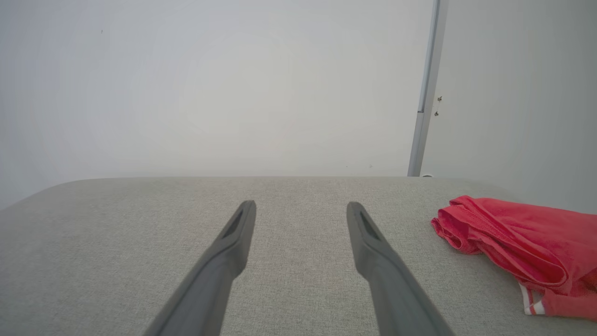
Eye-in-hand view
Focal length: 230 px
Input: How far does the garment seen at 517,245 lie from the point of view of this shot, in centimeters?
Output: around 22.2 centimetres
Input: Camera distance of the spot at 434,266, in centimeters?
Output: around 25.1 centimetres
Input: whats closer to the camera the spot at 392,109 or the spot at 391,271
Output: the spot at 391,271
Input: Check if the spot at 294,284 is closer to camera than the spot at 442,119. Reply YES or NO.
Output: YES
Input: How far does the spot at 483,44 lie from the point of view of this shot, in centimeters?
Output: around 53.3 centimetres
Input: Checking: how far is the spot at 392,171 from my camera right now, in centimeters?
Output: around 64.6 centimetres
